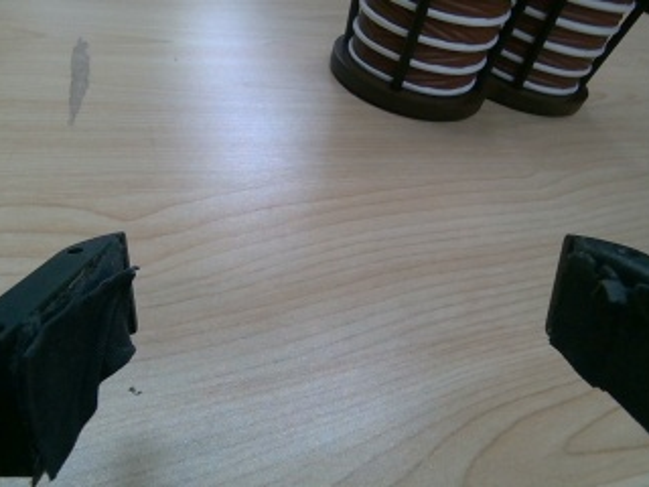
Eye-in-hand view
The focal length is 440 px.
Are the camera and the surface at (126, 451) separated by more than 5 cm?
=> Yes
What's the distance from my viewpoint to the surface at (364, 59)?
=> Approximately 28 cm
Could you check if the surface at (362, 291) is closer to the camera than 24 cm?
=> Yes
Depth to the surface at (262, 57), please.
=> Approximately 29 cm
